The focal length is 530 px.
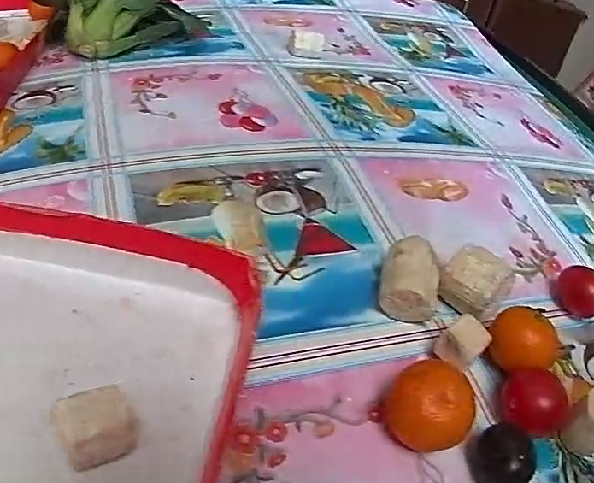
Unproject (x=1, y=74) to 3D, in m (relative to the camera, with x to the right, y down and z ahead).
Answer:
(-0.200, -0.130, 0.319)

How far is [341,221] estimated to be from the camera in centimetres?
29.4

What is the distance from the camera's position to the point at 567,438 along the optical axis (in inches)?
8.21

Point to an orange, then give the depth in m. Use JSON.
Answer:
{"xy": [431, 405], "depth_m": 0.182}

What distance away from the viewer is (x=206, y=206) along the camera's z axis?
282mm

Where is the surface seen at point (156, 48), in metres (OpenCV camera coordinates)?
(-0.118, -0.177, 0.438)

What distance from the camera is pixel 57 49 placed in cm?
42.3

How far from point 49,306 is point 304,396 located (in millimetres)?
117

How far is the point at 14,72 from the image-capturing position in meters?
0.348

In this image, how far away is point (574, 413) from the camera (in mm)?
208

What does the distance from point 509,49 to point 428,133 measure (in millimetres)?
346

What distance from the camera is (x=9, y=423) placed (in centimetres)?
16.7

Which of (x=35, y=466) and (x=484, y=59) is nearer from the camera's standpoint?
(x=35, y=466)

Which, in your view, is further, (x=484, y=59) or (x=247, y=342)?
(x=484, y=59)

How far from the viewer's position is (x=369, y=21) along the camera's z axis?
1.906 ft

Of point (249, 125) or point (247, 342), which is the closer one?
point (247, 342)

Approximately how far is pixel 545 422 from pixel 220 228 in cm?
18.2

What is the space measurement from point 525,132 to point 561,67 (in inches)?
57.93
